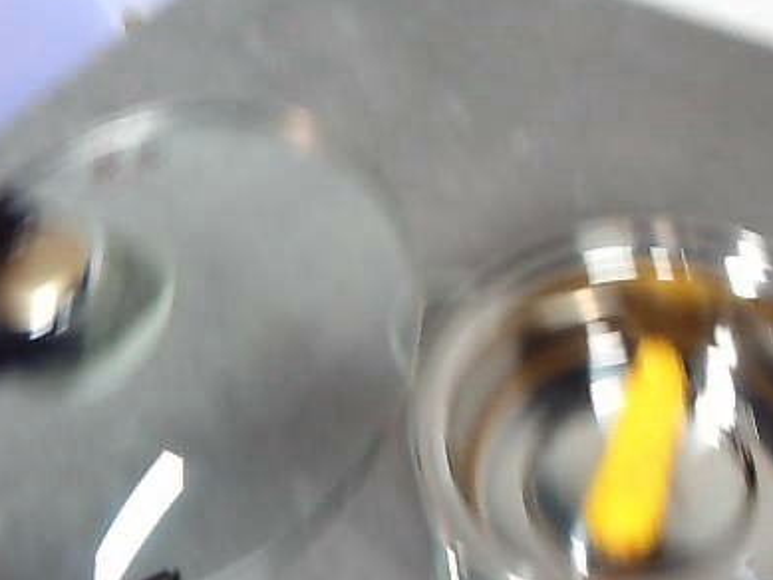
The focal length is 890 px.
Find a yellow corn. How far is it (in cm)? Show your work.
Location: (638, 453)
Endpoints: (614, 562), (663, 339)
Apparent span = √((663 − 614)² + (562 − 339)²) = 228 px
Real span ≈ 13.6 cm
Depth = focal length × real span ÷ apparent span = 890 × 13.6 ÷ 228 = 53.1 cm
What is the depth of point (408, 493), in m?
0.587
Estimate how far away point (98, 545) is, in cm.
59.7
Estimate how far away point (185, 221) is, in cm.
72.6
